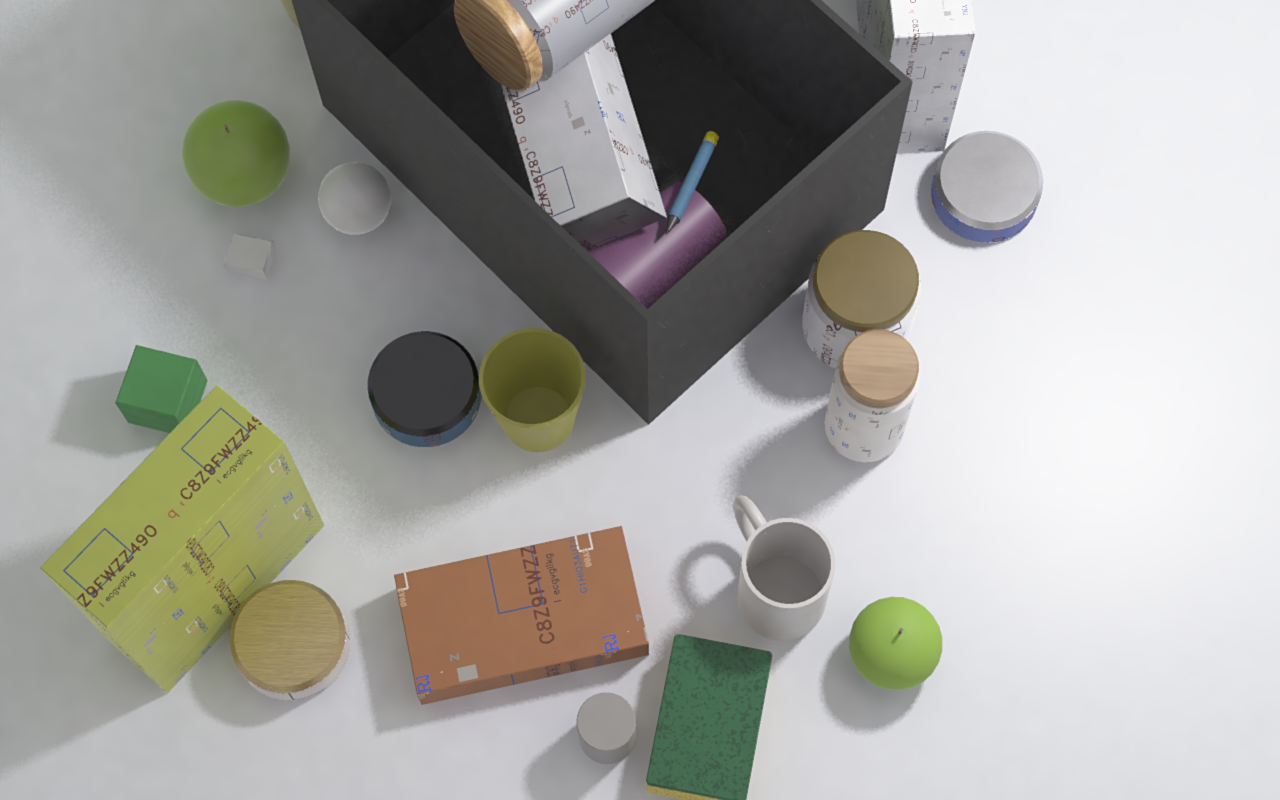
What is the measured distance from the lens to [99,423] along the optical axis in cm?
179.3

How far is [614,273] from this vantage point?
1.74m

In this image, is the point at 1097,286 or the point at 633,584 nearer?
the point at 633,584

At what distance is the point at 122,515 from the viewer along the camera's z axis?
155.7 centimetres

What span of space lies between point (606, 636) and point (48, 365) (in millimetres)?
492

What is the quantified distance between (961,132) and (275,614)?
665 mm

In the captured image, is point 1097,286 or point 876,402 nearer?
point 876,402

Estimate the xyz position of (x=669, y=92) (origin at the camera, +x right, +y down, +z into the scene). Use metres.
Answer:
(0.024, -0.249, 1.881)

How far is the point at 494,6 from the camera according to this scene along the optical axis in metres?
1.63

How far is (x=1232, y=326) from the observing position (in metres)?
1.81

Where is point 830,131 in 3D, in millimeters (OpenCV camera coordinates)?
(148, -208, 1805)

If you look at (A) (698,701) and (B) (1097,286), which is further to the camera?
(B) (1097,286)

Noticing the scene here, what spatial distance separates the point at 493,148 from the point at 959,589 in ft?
1.67

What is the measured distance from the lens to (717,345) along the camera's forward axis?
5.804 feet

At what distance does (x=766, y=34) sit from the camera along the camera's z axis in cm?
176.8

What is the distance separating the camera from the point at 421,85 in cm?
188.5

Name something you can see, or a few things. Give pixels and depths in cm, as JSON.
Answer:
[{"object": "cup", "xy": [533, 387], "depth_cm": 179.6}]

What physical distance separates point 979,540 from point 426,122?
51.8 centimetres
